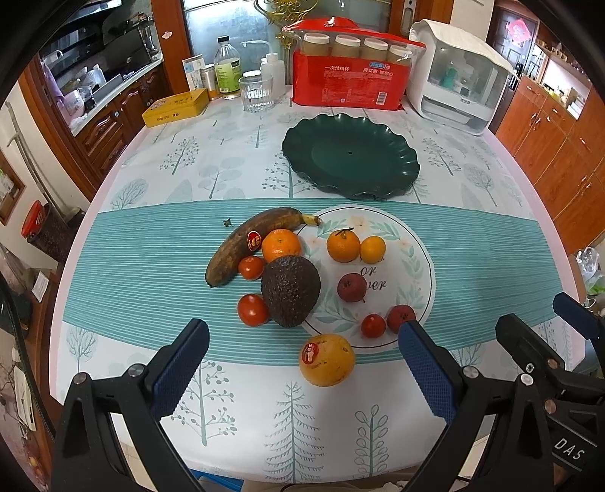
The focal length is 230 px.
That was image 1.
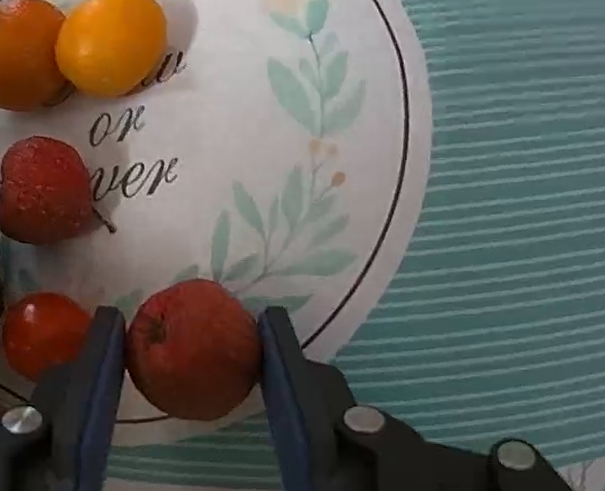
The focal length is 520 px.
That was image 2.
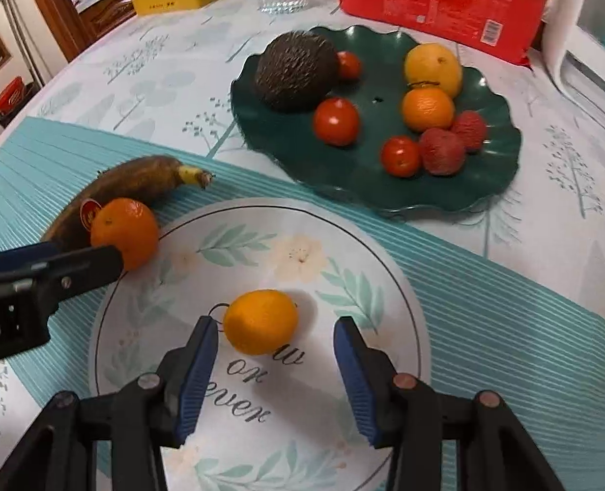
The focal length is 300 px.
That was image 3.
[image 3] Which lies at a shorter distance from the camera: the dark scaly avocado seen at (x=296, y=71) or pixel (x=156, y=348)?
Pixel (x=156, y=348)
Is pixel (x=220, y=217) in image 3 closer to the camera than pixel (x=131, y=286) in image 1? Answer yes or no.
Yes
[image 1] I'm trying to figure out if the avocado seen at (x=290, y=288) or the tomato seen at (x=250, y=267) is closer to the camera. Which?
The avocado
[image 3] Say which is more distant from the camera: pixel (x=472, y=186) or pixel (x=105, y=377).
Pixel (x=472, y=186)
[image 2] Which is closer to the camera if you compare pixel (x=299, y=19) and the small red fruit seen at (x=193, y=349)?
The small red fruit seen at (x=193, y=349)
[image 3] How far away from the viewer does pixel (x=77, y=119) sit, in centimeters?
Around 25.9 cm
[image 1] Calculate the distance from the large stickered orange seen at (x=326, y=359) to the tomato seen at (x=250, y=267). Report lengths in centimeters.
Around 13.3 cm
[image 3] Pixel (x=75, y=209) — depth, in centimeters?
Around 15.9 cm
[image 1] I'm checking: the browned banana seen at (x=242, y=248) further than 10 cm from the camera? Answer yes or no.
Yes
